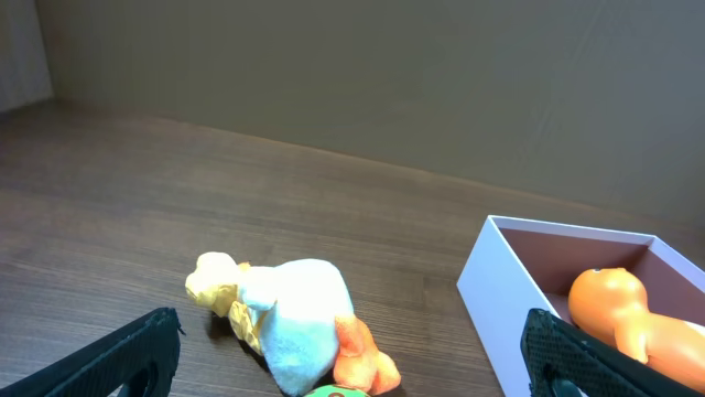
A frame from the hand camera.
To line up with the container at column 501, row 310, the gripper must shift right.
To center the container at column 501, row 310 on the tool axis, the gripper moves 124 millimeters to the right and 141 millimeters down.
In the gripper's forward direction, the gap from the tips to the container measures 156 millimeters.
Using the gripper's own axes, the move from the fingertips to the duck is 40 millimeters to the left, 106 millimeters down and 104 millimeters forward.
